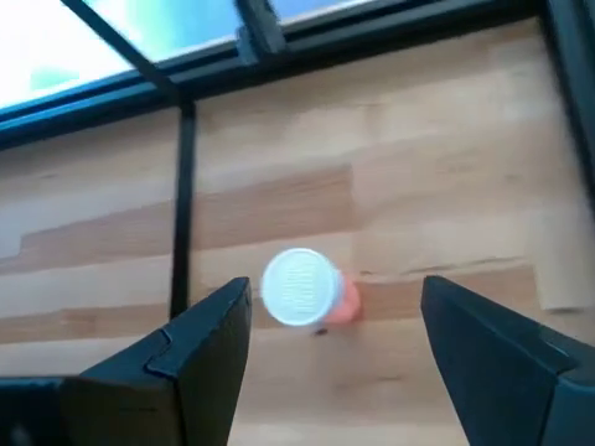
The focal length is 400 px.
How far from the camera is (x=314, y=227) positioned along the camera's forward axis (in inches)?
8.28

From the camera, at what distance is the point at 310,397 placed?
18.8 centimetres

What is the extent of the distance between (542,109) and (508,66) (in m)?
0.029

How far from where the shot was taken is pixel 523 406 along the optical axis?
2.53 inches

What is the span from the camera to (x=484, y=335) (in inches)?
2.96

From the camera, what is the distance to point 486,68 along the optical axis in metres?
0.204

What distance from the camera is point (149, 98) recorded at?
0.255 meters

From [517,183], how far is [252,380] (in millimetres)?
158

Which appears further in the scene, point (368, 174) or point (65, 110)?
point (65, 110)

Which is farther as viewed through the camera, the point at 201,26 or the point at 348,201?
the point at 201,26

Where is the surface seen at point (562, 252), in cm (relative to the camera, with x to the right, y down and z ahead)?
(11.5, 1.3, 17.2)

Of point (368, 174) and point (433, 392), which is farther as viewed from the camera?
point (368, 174)

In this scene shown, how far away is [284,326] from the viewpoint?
201 millimetres

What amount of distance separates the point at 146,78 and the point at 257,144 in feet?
0.237

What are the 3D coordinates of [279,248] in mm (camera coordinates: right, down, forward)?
(-9, 13, 213)

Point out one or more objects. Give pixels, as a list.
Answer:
- pink bottle [343,299]

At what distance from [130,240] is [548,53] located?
0.249 metres

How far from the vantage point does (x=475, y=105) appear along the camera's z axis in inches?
7.93
